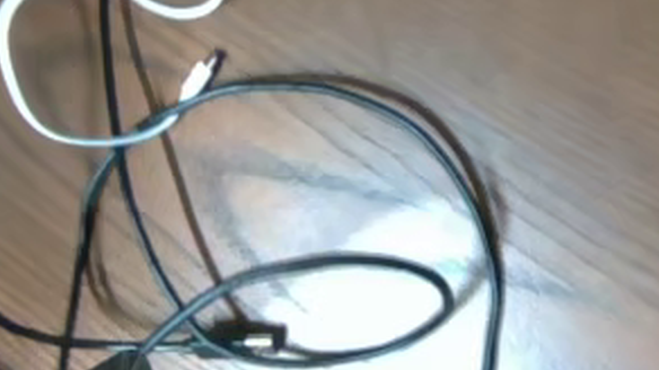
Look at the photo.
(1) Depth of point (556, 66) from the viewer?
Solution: 290 mm
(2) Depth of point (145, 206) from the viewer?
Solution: 376 mm
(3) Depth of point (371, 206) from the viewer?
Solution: 329 mm
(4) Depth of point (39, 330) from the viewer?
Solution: 409 mm
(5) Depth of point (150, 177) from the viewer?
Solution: 374 mm
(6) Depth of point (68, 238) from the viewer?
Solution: 396 mm
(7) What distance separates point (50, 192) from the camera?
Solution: 398 mm
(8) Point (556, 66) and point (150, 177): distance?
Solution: 201 mm
